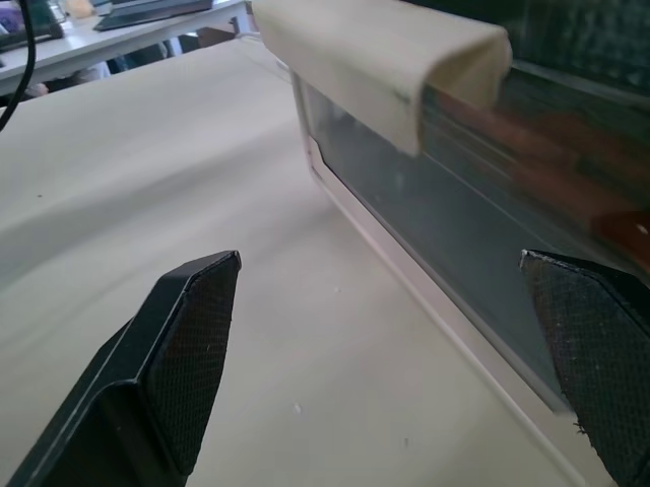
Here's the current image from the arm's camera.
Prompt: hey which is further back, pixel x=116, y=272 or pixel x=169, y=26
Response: pixel x=169, y=26

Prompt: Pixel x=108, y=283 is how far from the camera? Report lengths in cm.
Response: 30.0

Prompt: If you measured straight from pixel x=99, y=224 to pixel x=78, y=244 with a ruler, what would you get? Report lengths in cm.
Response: 2.5

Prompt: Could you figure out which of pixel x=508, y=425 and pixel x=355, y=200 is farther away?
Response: pixel x=355, y=200

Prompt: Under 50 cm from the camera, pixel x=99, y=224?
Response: Yes.

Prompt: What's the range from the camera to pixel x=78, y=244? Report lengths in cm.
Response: 34.3

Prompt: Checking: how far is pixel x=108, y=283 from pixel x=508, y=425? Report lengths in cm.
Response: 27.8

